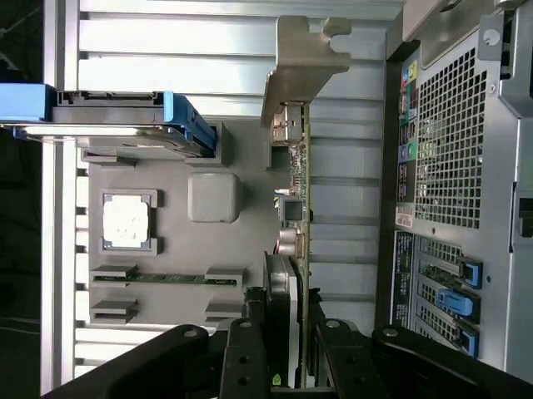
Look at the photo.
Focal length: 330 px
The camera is 0.333 m above the table.
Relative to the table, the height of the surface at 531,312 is 0.169 m.
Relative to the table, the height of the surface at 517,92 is 0.154 m.
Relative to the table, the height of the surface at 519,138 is 0.169 m.
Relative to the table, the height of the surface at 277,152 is 0.021 m.
